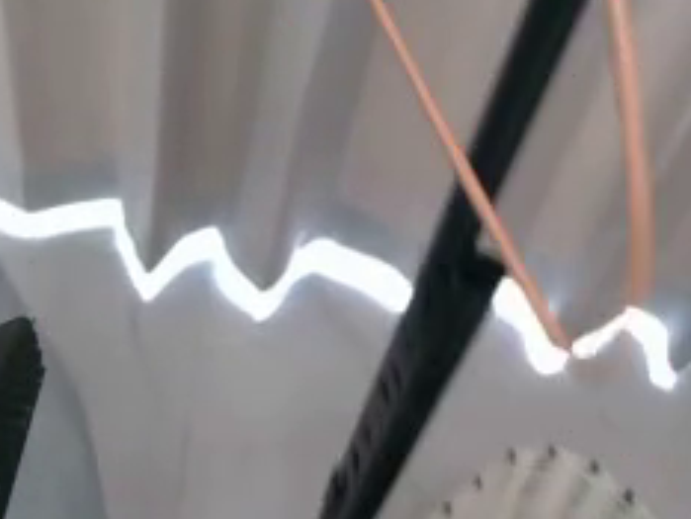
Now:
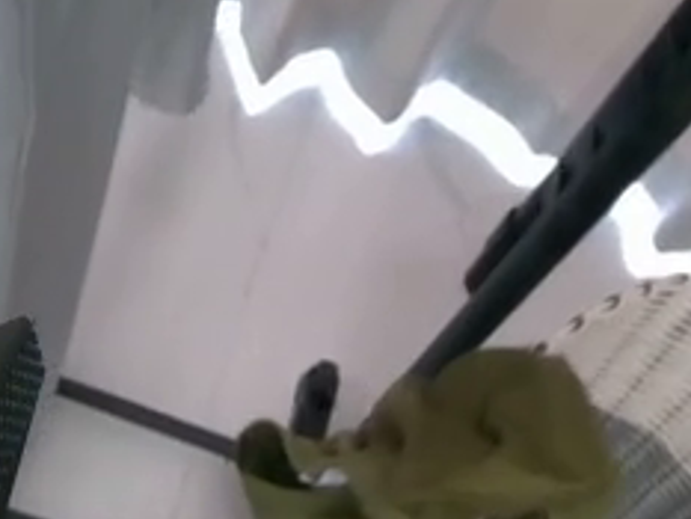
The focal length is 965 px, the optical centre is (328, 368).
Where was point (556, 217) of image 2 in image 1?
[359, 489]
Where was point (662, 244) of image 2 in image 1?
[559, 337]
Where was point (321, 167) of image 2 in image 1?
[221, 344]
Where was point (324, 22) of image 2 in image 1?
[194, 206]
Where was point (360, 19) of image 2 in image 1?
[223, 198]
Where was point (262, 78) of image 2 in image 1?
[148, 267]
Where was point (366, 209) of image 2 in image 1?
[274, 375]
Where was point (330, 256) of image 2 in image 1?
[250, 431]
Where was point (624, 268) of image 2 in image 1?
[529, 366]
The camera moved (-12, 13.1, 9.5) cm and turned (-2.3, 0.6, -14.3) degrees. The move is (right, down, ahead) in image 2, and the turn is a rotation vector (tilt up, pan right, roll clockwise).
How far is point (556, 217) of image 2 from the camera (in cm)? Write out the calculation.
In image 1: (359, 489)
Lens distortion: small
With the camera's turn undone = (359, 489) rotated by (2.3, -0.6, 14.3) degrees = (323, 453)
Parallax in y = 453 − 217 = 236 px
Pixels from centre = 453 − 368 = 85 px
Depth = (focal length × move down − pixels from centre × move ahead) / parallax = (965 × 13.1 − 85 × 9.5) / 236 = (12641.5 − 807.5) / 236 = 11834 / 236 = 50.1 cm
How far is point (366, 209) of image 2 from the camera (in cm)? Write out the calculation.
In image 1: (274, 375)
Lens distortion: small
With the camera's turn undone = (274, 375) rotated by (2.3, -0.6, 14.3) degrees = (269, 322)
Parallax in y = 322 − 209 = 113 px
Pixels from centre = 322 − 368 = -46 px
Depth = (focal length × move down − pixels from centre × move ahead) / parallax = (965 × 13.1 − (-46) × 9.5) / 113 = (12641.5 − (-437)) / 113 = 13078.5 / 113 = 115.7 cm
